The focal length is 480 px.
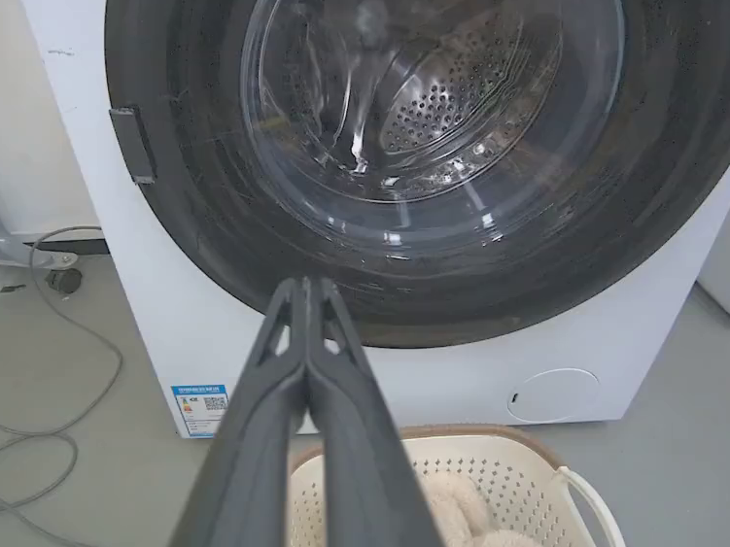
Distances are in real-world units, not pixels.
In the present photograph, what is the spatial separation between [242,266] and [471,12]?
29.8cm

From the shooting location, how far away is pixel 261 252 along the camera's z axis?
43.9 cm

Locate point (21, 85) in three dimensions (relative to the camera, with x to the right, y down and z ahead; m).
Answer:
(-0.655, -0.361, 0.822)

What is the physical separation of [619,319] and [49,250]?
112.4cm

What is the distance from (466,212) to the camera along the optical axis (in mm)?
489

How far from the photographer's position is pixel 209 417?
61.3 centimetres

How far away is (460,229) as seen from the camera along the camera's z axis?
0.49 m

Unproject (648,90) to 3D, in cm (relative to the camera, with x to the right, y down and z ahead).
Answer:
(22.2, -14.4, 38.4)

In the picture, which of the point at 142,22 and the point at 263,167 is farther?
the point at 263,167

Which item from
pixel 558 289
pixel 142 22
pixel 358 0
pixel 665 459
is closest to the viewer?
pixel 142 22

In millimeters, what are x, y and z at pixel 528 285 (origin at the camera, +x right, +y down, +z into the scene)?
(155, 12, 472)

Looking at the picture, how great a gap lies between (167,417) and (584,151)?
0.66 meters

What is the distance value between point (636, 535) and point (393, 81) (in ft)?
1.94

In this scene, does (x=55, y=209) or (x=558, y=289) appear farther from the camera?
(x=55, y=209)

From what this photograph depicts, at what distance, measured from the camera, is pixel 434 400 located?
0.62m

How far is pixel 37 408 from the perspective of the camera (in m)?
0.72

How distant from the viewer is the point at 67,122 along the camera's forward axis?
37.0cm

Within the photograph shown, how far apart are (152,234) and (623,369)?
1.874ft

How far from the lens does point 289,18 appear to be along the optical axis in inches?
14.60

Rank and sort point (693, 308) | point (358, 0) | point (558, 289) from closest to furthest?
1. point (358, 0)
2. point (558, 289)
3. point (693, 308)

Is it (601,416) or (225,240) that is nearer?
(225,240)

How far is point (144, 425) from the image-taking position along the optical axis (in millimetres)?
700

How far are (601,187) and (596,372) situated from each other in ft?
0.93
